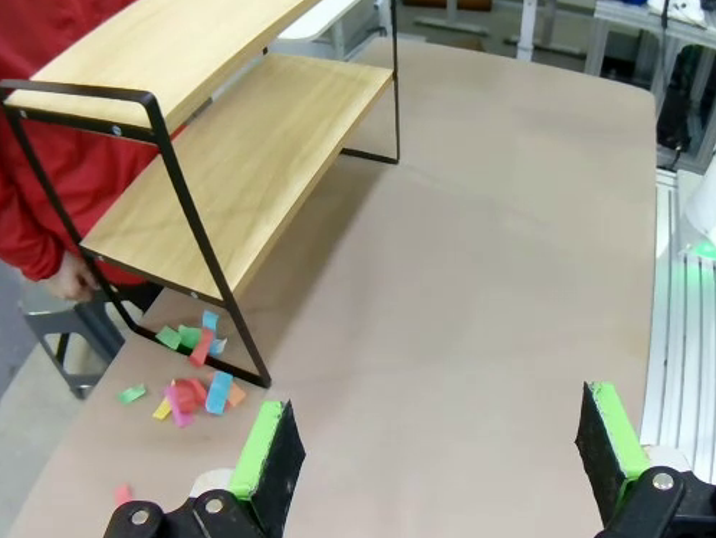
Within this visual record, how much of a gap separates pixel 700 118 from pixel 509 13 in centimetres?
190.6

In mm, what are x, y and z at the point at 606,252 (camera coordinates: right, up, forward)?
(327, 20, 637)

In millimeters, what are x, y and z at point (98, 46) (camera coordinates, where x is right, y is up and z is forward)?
(-234, 192, 393)

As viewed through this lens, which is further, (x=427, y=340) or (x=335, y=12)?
(x=335, y=12)

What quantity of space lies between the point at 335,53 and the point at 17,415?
5.095 feet

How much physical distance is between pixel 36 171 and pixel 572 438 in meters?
0.587

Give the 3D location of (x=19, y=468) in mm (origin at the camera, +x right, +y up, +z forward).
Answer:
(-1092, -636, 1336)

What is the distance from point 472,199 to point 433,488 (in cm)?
40.9

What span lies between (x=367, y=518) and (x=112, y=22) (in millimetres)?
535

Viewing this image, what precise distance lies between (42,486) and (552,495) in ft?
1.824

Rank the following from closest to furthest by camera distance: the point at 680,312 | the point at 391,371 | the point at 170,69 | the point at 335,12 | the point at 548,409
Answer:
1. the point at 170,69
2. the point at 548,409
3. the point at 391,371
4. the point at 680,312
5. the point at 335,12

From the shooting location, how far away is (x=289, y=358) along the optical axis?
0.581 meters

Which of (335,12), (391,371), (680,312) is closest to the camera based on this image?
(391,371)

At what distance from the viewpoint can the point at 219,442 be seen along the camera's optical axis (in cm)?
52.2

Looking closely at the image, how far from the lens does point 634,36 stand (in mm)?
2455

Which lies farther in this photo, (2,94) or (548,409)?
(548,409)

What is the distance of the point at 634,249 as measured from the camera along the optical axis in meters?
0.638

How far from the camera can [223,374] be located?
56.7 centimetres

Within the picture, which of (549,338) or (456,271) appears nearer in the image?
(549,338)

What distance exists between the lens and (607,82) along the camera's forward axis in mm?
908

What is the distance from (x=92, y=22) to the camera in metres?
0.561

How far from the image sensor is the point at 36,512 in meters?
0.468

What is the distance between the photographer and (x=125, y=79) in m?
0.343
